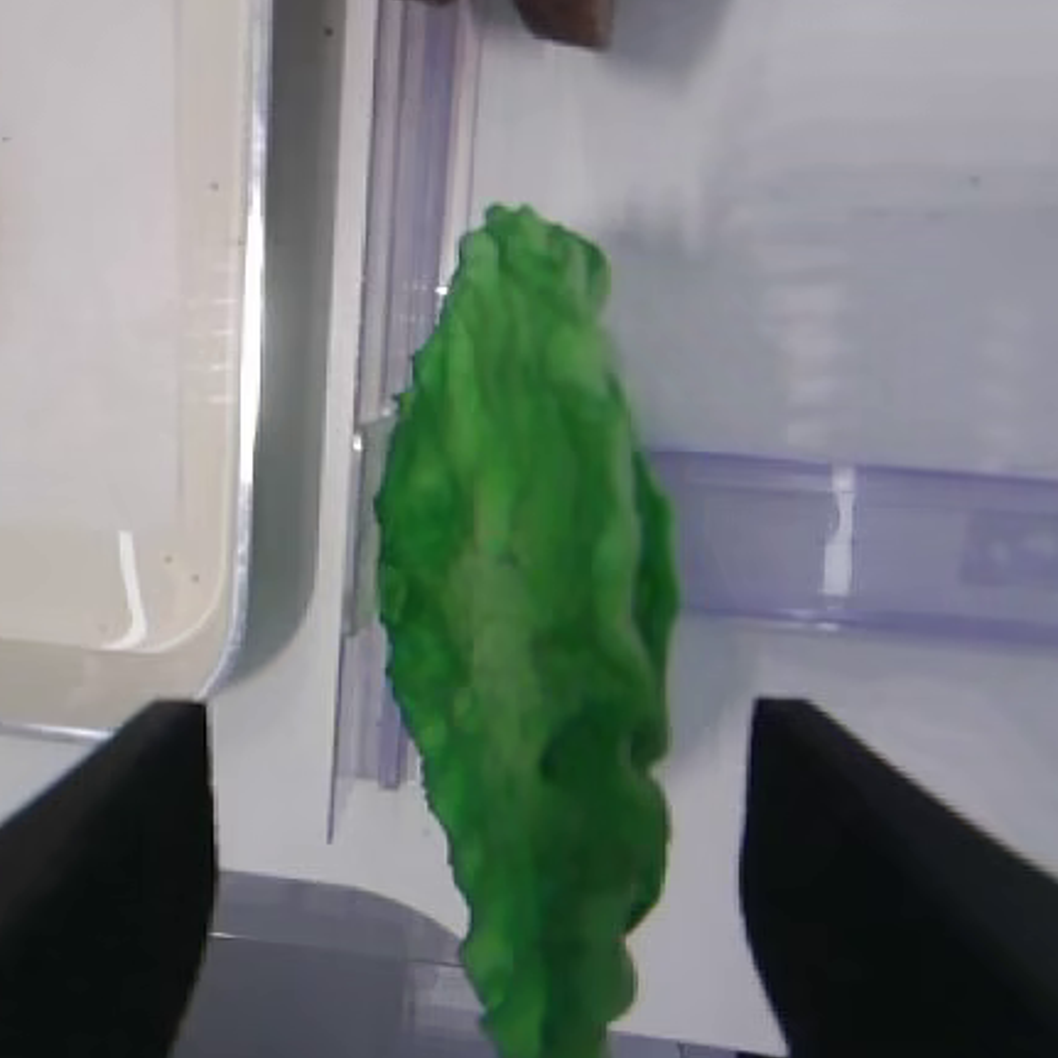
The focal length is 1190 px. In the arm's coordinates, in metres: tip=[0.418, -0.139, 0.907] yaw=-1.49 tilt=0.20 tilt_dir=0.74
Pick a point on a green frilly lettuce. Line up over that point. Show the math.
Green frilly lettuce: pixel (519, 506)
Spot straight below the gripper: (509, 659)
Error right in the image ≈ 0.001 m
Error up in the image ≈ 0.020 m
Image right, in the arm's axes = (cos(yaw), sin(yaw)) = (cos(-1.49), sin(-1.49)) = (0.081, -0.997)
Image up, in the arm's axes = (-sin(yaw), cos(yaw)) = (0.997, 0.081)
Move = error right × image right + error up × image up = 0.001 × (0.081, -0.997) + 0.020 × (0.997, 0.081) = (0.020, 0.001) m
Goal = tip + move = (0.418, -0.139) + (0.020, 0.001) = (0.438, -0.138) m
Length of the move = √(0.020² + 0.001²) = 0.02002 m
Lined up before the move (within 0.02 m)? 0.02002 ≥ 0.02, so no
